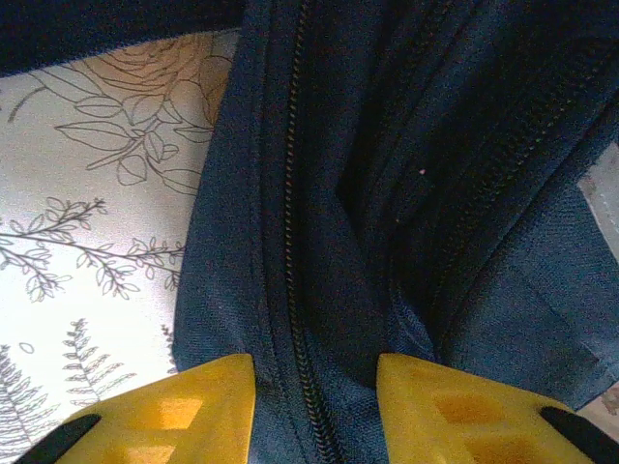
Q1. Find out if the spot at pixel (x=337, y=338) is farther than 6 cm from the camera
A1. Yep.

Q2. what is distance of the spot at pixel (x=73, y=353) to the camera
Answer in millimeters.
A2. About 122 mm.

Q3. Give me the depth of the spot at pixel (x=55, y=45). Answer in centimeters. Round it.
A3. About 9 cm.

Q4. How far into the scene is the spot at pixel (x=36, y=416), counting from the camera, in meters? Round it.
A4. About 0.12 m.

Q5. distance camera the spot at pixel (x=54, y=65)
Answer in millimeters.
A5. About 92 mm.

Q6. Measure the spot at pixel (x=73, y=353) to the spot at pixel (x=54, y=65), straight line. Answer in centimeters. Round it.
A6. About 9 cm.

